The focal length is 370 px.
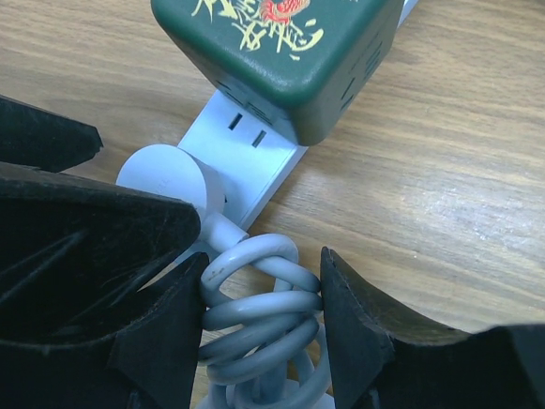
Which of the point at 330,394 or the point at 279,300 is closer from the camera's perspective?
the point at 279,300

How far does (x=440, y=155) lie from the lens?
171mm

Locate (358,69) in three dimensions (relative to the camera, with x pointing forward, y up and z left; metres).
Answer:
(0.121, 0.044, -0.028)

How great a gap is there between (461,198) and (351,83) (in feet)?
0.278

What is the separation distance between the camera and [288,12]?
0.325 ft

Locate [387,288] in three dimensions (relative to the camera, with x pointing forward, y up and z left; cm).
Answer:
(17.2, -3.9, -5.4)

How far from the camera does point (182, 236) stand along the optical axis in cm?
11.4

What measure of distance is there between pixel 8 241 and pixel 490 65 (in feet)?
0.637

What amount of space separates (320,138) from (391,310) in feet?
0.252

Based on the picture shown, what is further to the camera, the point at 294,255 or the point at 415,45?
the point at 415,45

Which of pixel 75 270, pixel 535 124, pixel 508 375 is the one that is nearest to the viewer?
pixel 508 375

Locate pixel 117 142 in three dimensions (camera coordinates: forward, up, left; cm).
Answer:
(20.0, 3.3, 8.3)

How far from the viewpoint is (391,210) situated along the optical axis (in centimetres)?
17.4

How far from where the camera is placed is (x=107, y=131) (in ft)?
0.661

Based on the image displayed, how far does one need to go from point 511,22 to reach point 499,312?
13.3 centimetres

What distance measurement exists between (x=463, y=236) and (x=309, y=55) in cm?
11.8

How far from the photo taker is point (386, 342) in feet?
0.197

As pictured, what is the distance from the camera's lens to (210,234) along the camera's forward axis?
13.2 centimetres

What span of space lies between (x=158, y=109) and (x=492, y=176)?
6.57 inches

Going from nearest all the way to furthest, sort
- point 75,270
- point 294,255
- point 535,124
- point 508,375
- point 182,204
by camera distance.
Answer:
point 508,375, point 75,270, point 182,204, point 294,255, point 535,124

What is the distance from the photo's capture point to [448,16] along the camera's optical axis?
174 millimetres

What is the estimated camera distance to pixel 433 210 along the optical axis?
0.171 metres

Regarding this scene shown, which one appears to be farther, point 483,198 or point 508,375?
point 483,198
